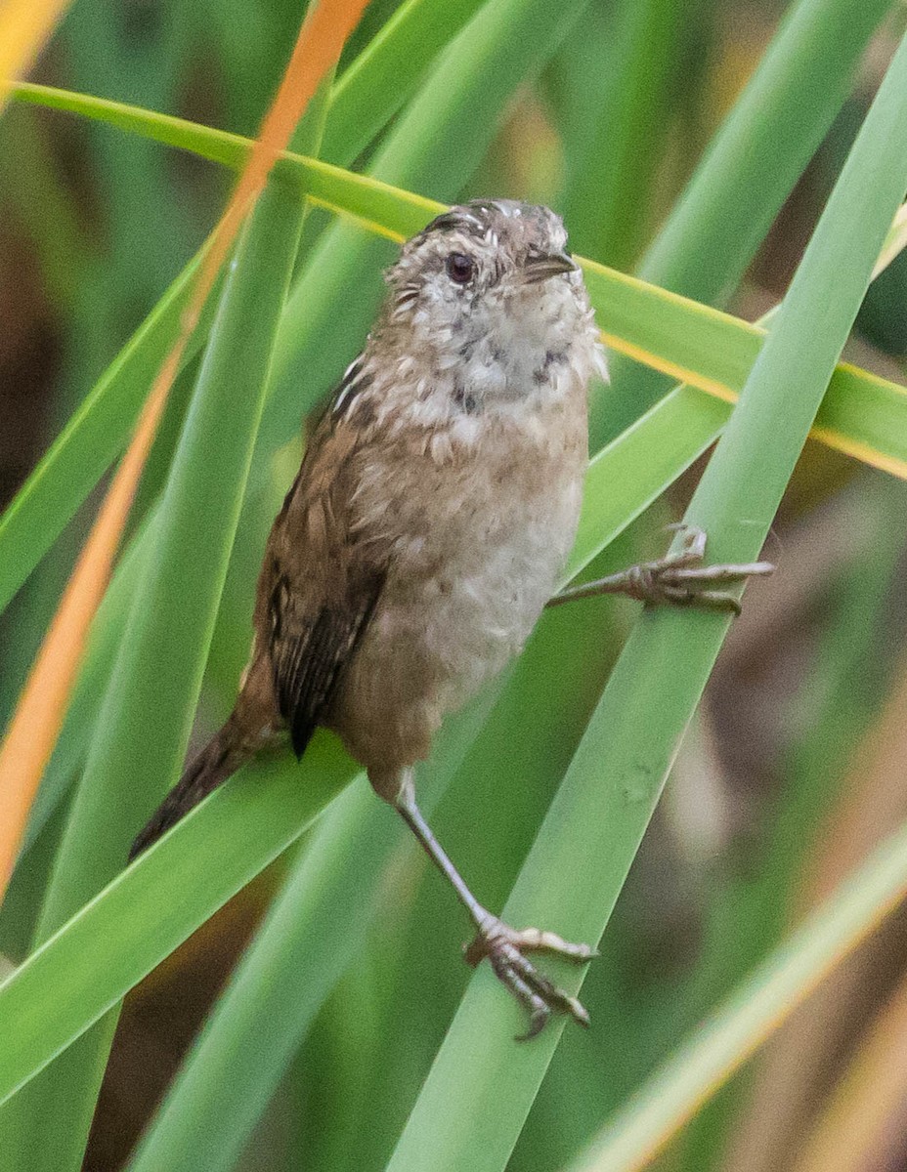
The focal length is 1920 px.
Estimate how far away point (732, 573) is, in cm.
21.9
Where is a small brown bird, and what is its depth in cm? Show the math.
Position in the image: (435, 533)
Opposite edges: (471, 961), (506, 205)
Span in pixels = √((506 − 471)² + (961 − 205)²) = 757 px
True span ≈ 9.7 cm
Depth = focal length × true span / span in pixels = 1920 × 9.7 / 757 = 24.6 cm
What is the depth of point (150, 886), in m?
0.210
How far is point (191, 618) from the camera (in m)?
0.224
